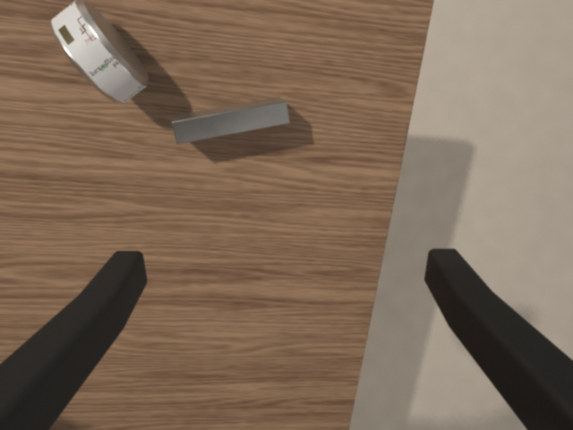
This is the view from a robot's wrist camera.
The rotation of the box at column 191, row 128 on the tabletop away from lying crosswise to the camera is 9°.
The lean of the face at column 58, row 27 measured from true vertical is 45°.
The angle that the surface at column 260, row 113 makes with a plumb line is 90°.
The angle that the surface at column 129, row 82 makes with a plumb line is 37°.
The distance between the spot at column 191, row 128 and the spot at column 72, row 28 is 12.1cm.
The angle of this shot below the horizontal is 69°.
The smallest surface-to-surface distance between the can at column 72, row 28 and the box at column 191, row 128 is 3.7cm.
